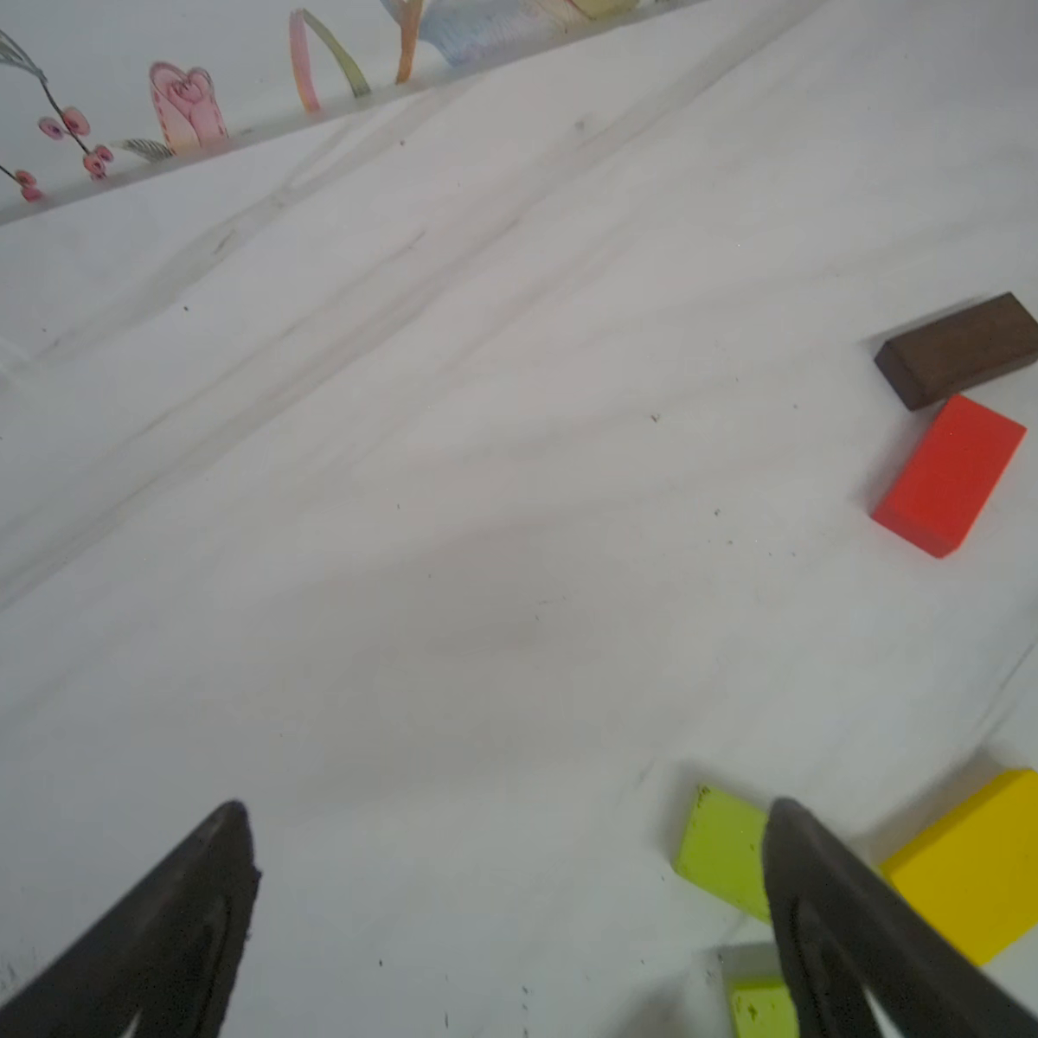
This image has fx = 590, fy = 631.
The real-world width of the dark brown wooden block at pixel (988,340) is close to three centimetres.
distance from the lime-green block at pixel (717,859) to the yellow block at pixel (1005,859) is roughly nine centimetres
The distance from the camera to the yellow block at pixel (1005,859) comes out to nineteen centimetres.
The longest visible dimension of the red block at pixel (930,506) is six centimetres.
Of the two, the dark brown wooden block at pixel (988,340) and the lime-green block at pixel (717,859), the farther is the dark brown wooden block.
